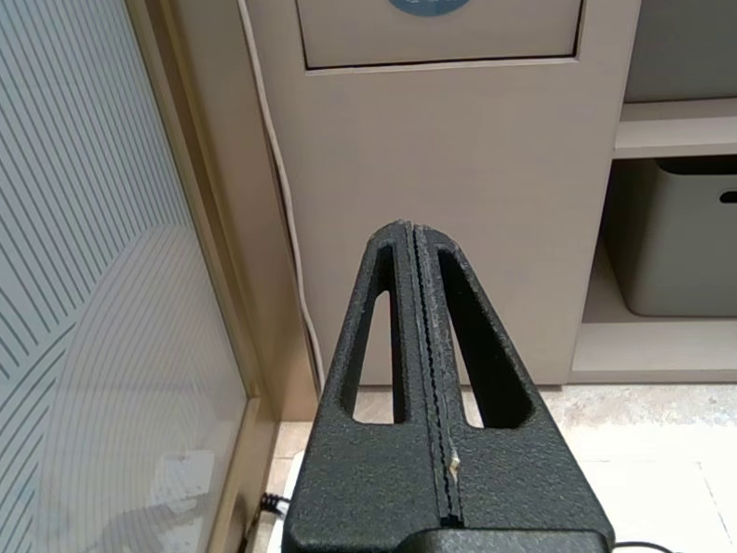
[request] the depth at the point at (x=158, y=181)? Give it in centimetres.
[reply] The camera is 61.4 centimetres from the point at (x=158, y=181).
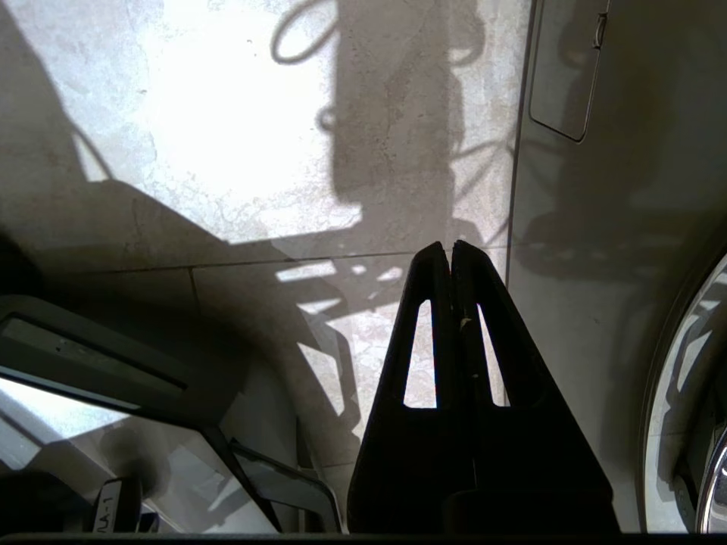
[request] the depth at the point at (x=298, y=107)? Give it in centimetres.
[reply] The camera is 48.1 centimetres from the point at (x=298, y=107).
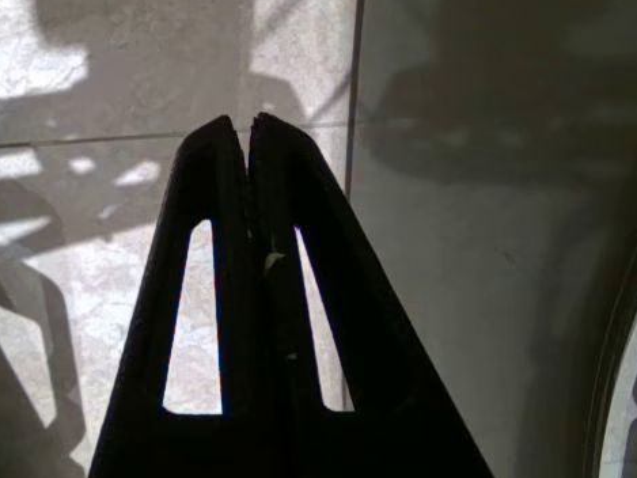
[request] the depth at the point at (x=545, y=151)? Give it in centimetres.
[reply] The camera is 37.8 centimetres from the point at (x=545, y=151).
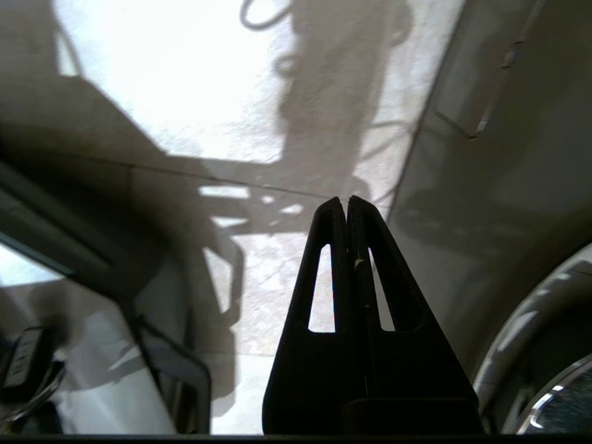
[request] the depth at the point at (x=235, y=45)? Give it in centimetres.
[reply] The camera is 45.5 centimetres from the point at (x=235, y=45).
